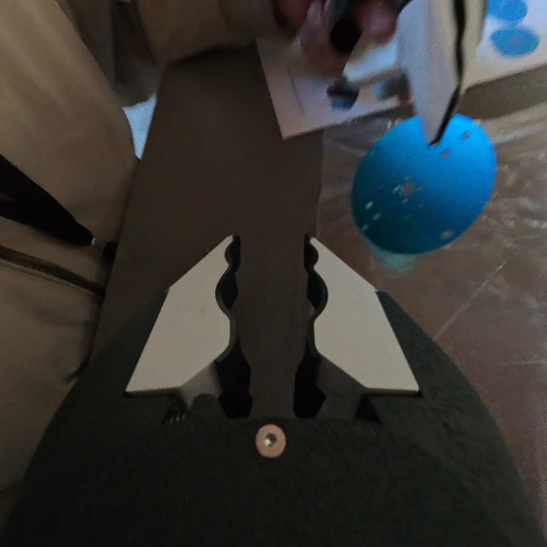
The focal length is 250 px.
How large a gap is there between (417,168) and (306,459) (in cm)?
15.7

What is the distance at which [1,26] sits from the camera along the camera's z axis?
0.493 ft

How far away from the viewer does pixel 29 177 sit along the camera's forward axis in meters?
0.16

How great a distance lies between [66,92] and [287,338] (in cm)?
23.6

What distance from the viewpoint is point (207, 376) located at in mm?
68

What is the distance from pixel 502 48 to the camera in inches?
7.89

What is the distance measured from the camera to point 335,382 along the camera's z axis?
0.225 feet

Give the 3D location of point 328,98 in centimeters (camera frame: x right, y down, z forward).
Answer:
(4.8, -15.4, 21.7)

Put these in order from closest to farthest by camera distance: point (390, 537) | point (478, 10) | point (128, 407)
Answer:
1. point (390, 537)
2. point (128, 407)
3. point (478, 10)

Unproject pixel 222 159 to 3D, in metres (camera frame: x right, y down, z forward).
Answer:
(-0.045, -0.100, 0.218)

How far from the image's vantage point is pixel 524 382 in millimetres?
144

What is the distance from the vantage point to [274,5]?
19.6cm

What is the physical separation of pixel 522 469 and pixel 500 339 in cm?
6.6

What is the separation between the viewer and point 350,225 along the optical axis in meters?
0.18

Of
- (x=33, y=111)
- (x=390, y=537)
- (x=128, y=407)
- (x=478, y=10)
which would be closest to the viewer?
(x=390, y=537)

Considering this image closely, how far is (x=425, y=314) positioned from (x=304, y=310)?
76 millimetres

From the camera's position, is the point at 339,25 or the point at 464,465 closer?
the point at 464,465

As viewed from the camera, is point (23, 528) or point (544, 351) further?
point (544, 351)

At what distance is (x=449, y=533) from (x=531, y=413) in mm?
156

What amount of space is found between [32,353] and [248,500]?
0.18 metres

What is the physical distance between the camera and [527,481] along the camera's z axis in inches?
5.29

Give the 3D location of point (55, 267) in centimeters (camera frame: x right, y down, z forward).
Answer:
(-14.3, -0.4, 16.9)

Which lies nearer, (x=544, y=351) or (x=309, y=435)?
(x=309, y=435)
